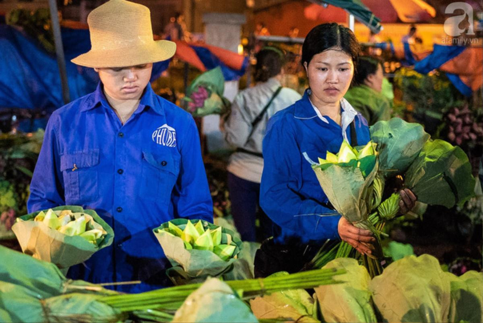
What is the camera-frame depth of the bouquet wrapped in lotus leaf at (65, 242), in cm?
169.6
